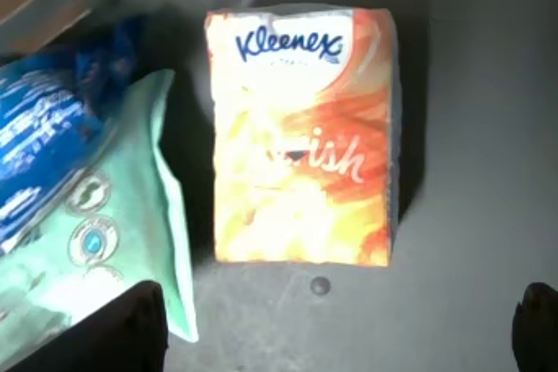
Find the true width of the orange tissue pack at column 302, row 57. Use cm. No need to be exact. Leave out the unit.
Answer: 5
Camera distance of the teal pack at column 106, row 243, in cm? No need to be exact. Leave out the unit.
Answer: 15
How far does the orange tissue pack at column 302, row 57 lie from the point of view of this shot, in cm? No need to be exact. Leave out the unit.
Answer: 15
